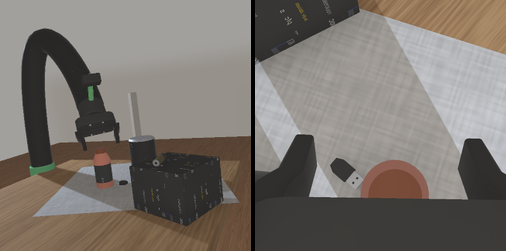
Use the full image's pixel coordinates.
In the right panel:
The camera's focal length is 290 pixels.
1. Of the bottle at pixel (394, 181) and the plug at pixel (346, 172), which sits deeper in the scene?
the plug
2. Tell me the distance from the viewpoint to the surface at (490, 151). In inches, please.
The surface at (490, 151) sits about 10.4in away.
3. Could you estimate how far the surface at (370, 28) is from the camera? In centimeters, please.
Maybe 29.3cm.
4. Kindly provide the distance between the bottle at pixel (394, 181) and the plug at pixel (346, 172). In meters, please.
~0.104m
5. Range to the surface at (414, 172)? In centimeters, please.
Maybe 18.4cm.
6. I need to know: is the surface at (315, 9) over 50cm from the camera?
No
